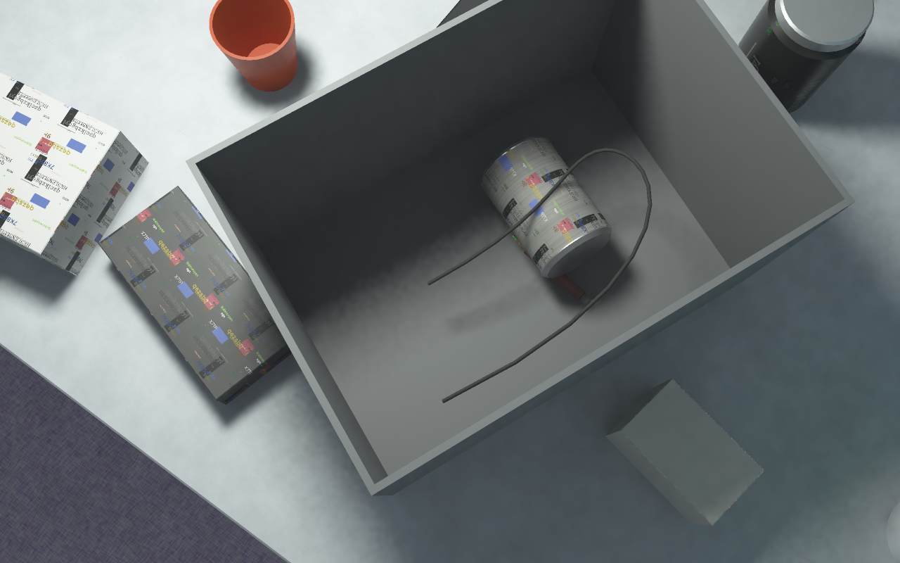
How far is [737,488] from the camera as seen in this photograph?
2.220 ft

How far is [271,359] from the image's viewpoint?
2.413 feet

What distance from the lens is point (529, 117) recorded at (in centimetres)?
82.1

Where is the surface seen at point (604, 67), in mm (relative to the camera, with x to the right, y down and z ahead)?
(149, -205, 805)

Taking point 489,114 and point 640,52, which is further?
point 489,114

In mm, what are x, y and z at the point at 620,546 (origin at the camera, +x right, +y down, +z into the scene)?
(148, 230, 726)

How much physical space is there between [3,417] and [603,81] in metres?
1.370

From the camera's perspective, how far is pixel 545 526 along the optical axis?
2.393 ft

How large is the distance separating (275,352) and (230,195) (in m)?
0.152

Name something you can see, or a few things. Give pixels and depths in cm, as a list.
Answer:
- box (197, 295): 74.0 cm

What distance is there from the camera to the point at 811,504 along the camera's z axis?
0.735 m

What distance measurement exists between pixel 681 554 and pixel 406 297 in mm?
332

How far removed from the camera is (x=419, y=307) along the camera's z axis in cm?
77.4

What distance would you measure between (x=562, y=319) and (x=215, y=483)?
343mm

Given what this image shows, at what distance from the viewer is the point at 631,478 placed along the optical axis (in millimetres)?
740

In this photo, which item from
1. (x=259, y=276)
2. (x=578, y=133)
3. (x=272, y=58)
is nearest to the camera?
(x=259, y=276)

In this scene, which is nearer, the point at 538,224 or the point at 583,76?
the point at 538,224

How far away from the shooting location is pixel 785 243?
1.851ft
